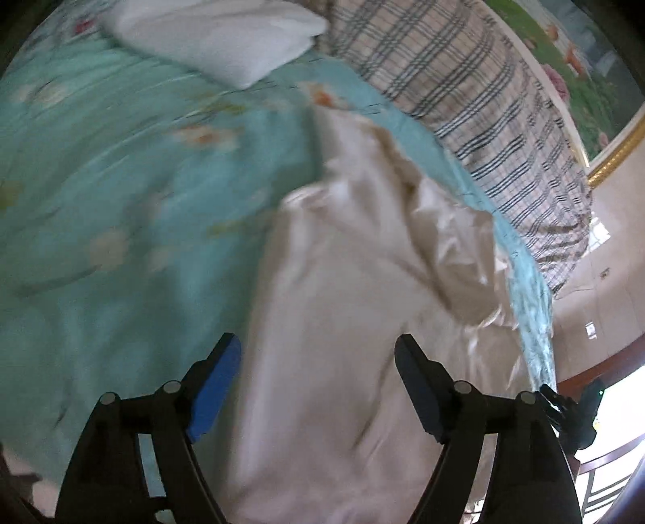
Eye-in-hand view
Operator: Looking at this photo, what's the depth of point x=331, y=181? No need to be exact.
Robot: 266 millimetres
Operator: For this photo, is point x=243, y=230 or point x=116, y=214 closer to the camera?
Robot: Point x=116, y=214
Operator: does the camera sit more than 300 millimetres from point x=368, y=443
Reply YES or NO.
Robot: NO
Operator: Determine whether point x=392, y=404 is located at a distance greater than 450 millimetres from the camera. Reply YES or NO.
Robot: NO
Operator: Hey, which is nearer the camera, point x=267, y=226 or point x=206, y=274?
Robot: Point x=206, y=274
